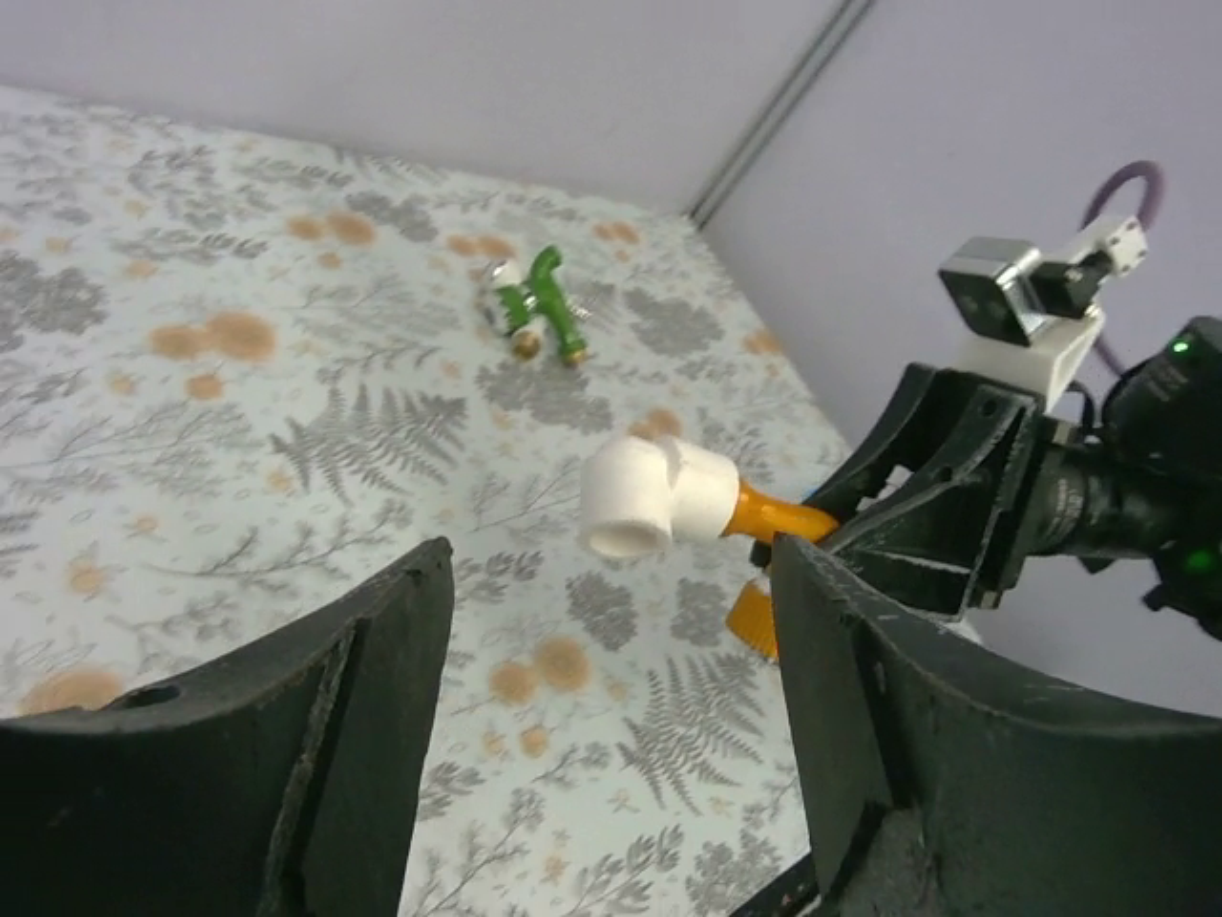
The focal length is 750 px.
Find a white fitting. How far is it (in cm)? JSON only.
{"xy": [652, 495], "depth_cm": 27.2}
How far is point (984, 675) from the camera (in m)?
0.08
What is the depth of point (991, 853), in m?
0.06
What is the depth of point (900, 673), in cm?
8.3
